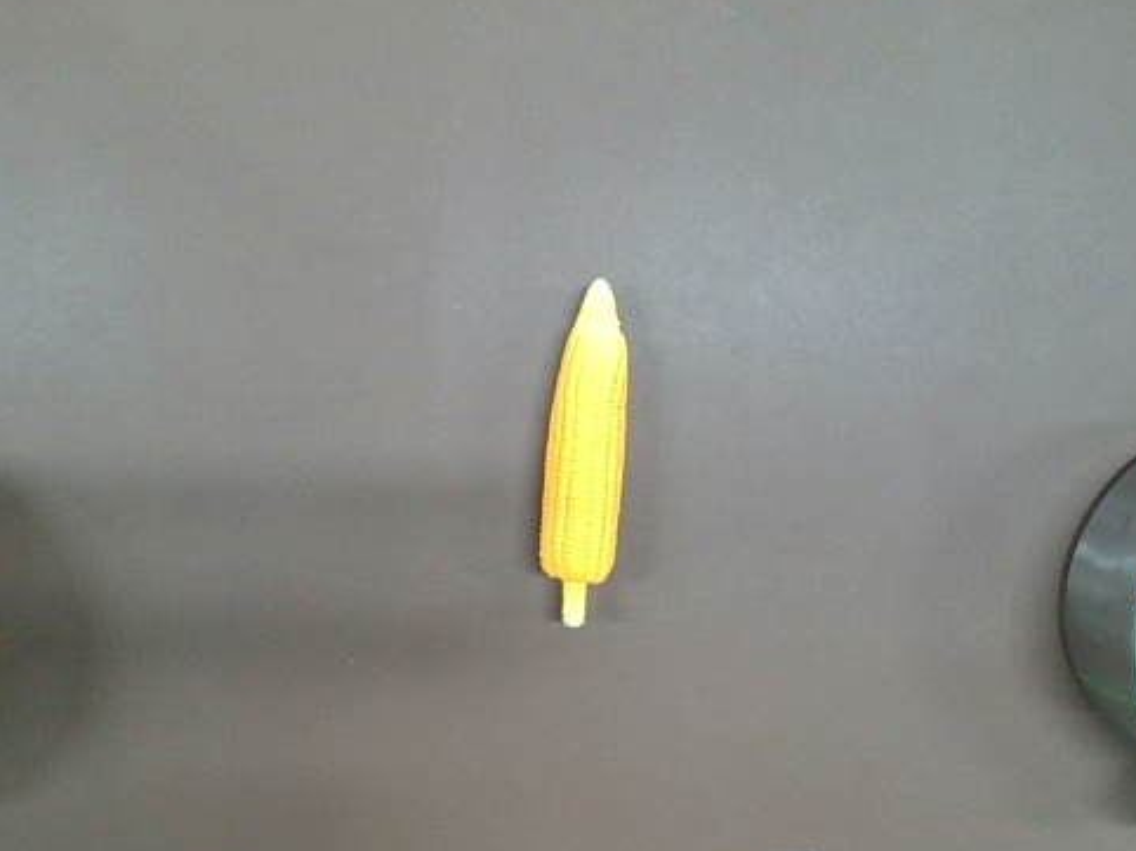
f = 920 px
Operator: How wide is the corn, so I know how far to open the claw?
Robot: Looks like 4.7 cm.
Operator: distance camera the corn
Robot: 53.3 cm from the camera.
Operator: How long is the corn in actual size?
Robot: It's 20.9 cm long.
